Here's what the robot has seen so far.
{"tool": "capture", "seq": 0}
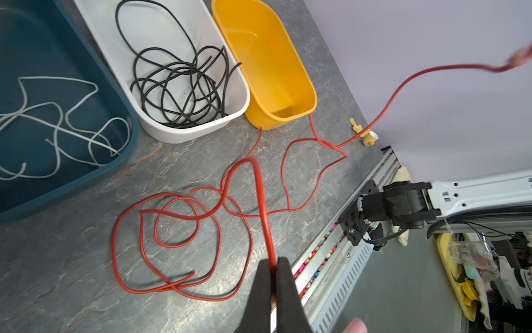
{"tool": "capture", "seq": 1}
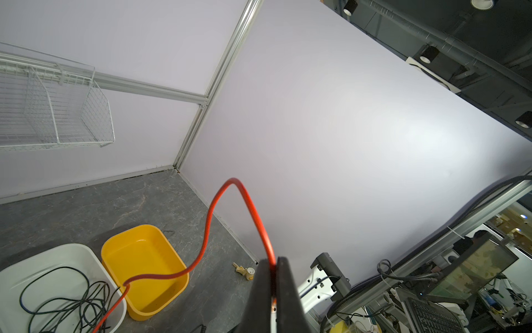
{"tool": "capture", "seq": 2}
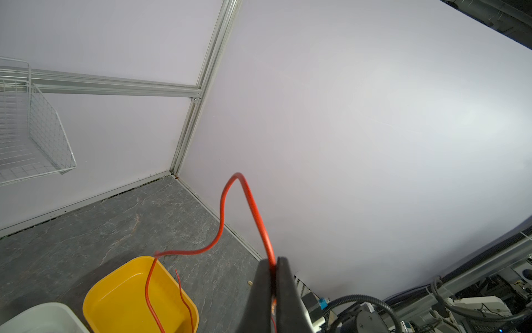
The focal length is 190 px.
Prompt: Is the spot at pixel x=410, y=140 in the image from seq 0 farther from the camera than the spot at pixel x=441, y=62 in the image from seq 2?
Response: yes

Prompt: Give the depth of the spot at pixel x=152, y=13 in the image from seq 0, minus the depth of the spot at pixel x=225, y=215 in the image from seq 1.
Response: -62.8 cm

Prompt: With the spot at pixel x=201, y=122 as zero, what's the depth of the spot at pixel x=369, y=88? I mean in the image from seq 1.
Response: about -29.8 cm

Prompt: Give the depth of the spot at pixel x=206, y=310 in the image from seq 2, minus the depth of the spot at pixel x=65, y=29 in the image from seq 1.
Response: 13.4 cm

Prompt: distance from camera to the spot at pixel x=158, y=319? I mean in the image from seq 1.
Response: about 52.5 cm

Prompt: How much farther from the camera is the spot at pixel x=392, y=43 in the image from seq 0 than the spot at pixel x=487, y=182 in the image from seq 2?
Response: 8.4 cm

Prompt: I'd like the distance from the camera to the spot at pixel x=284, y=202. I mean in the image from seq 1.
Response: about 83.3 cm

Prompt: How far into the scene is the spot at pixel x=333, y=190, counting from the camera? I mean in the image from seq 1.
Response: about 74.1 cm

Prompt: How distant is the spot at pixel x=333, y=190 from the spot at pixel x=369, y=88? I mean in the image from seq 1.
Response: about 36.4 cm

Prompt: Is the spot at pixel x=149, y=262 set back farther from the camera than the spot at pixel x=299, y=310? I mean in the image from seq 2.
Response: yes

